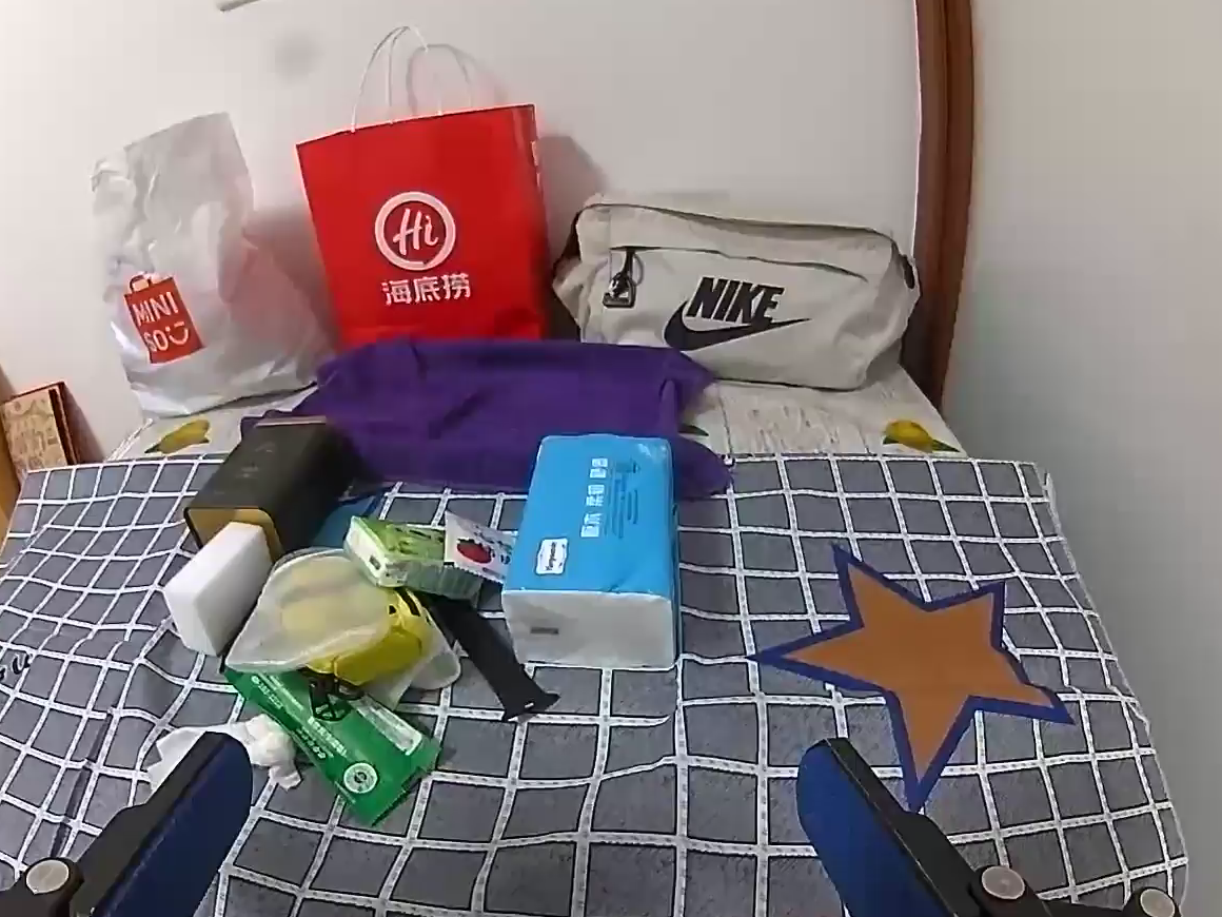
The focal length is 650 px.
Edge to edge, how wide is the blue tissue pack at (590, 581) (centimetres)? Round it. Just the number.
9

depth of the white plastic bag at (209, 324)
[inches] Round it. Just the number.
23

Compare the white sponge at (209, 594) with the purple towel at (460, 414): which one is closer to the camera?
white sponge

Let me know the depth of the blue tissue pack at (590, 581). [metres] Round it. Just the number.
0.33

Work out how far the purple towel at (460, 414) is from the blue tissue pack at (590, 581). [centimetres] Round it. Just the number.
30

